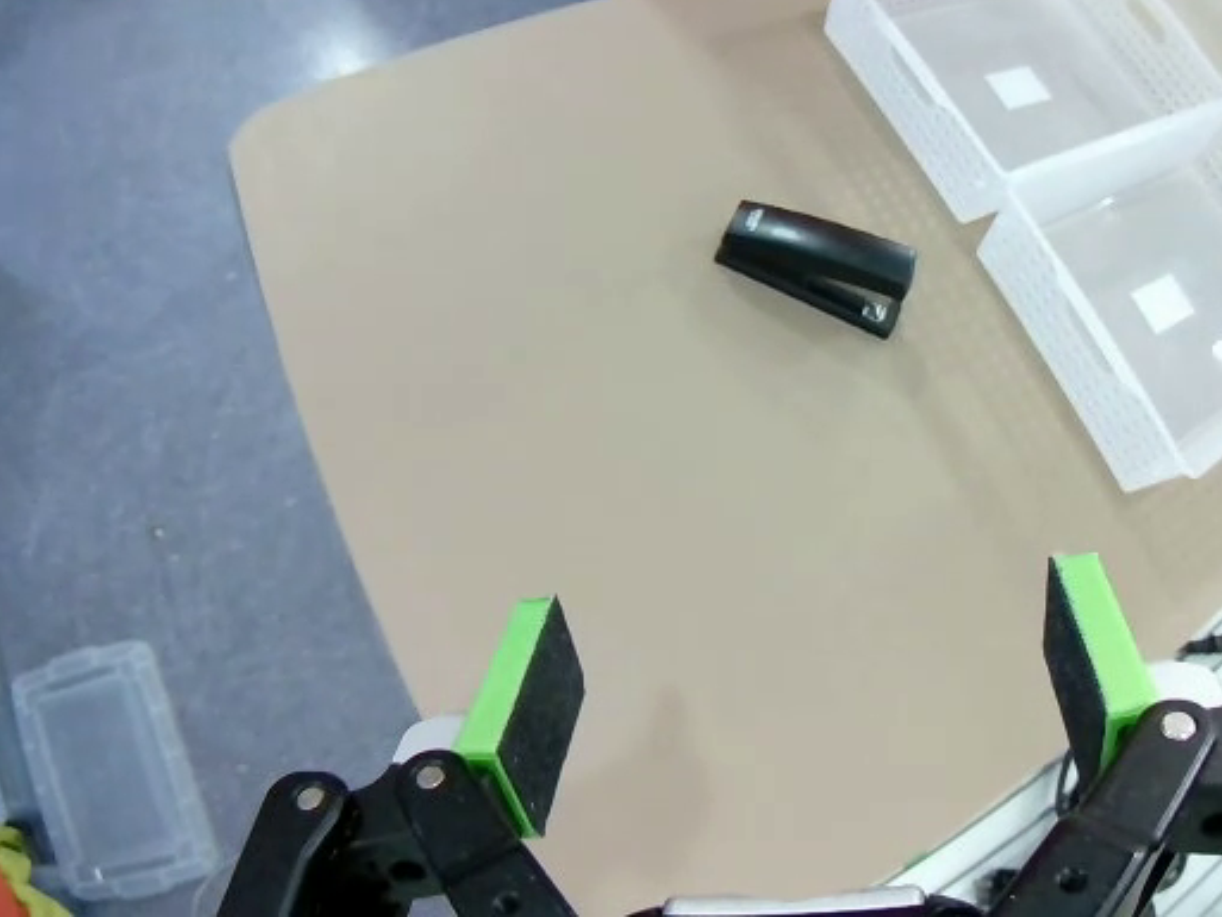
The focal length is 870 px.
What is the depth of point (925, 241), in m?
0.57
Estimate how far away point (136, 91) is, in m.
1.56
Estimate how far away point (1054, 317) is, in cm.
51.8
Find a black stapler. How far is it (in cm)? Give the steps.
Position in the image: (846, 272)
Endpoints: (729, 226), (904, 296)
Span in pixels = √((904 − 729)² + (296 − 226)²) = 188 px
True span ≈ 11.0 cm
Depth = focal length × true span ÷ span in pixels = 870 × 11.0 ÷ 188 = 50.9 cm
